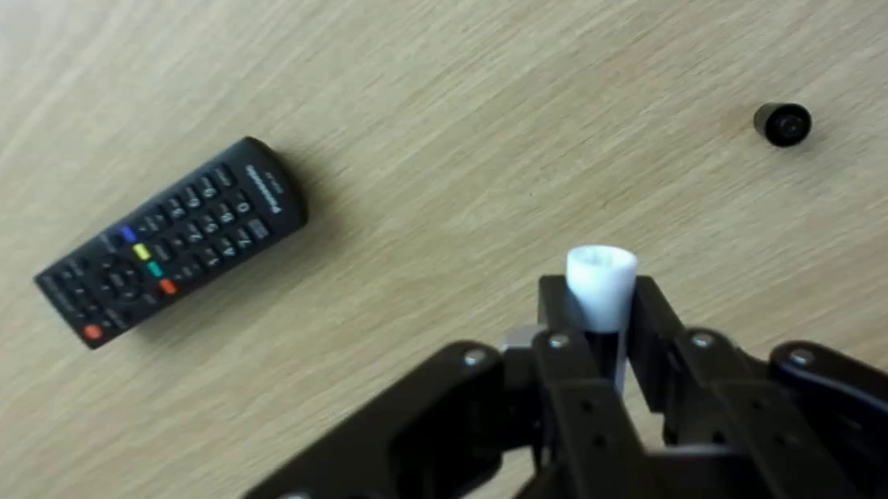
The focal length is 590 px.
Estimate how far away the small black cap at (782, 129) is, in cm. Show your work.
True size ~ 1.8 cm
Endpoints: (782, 103), (782, 146)
Apparent size = 146 - 103 = 43 px
Distance = focal length * true size / apparent size = 590 * 1.8 / 43 = 24.7 cm
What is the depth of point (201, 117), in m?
0.304
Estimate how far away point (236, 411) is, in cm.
36.2
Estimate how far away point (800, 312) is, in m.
0.293
